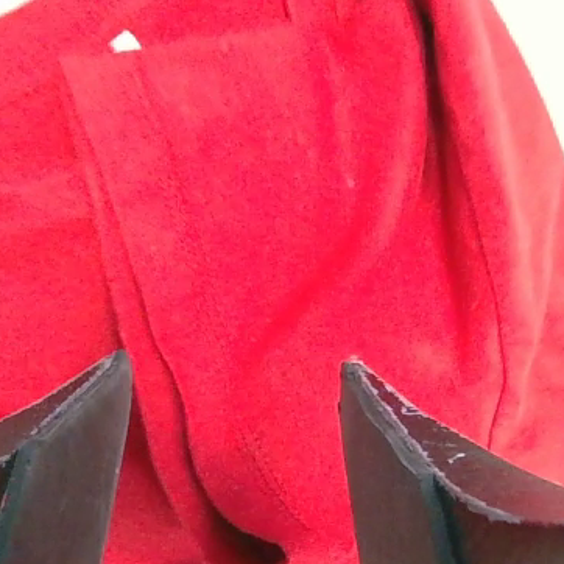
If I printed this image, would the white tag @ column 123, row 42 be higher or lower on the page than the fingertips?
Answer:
In the image, the white tag @ column 123, row 42 appears higher than the fingertips.
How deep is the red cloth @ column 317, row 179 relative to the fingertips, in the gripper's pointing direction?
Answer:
About 0.088m, forward only.
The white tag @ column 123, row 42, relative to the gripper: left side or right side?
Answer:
Left!
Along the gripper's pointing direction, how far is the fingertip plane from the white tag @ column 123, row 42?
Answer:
0.110m from the fingertips.
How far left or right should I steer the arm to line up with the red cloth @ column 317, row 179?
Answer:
Estimate: 0.025m to the right.
